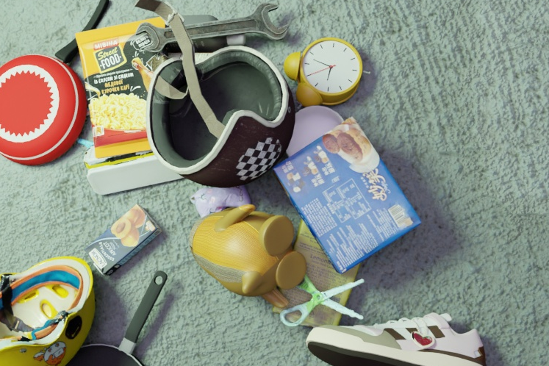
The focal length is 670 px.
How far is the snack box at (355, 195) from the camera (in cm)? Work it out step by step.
Endpoints: (313, 141), (382, 248)
Actual size: about 20.8 cm
Apparent size = sqrt((382 - 313)^2 + (248 - 141)^2) = 127 px
Distance from the camera = focal length * actual size / apparent size = 670 * 20.8 / 127 = 109.7 cm
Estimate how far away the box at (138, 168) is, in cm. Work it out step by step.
Endpoints: (93, 191), (178, 174)
Actual size: about 15.7 cm
Apparent size = sqrt((178 - 93)^2 + (191 - 174)^2) = 87 px
Distance from the camera = focal length * actual size / apparent size = 670 * 15.7 / 87 = 120.9 cm
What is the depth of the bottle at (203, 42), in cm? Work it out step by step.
Endpoints: (165, 50), (245, 37)
Actual size: about 14.5 cm
Apparent size = sqrt((245 - 165)^2 + (50 - 37)^2) = 81 px
Distance from the camera = focal length * actual size / apparent size = 670 * 14.5 / 81 = 119.9 cm
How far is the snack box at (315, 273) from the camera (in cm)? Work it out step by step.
Endpoints: (310, 231), (287, 319)
Actual size: about 15.7 cm
Apparent size = sqrt((310 - 287)^2 + (319 - 231)^2) = 91 px
Distance from the camera = focal length * actual size / apparent size = 670 * 15.7 / 91 = 115.6 cm
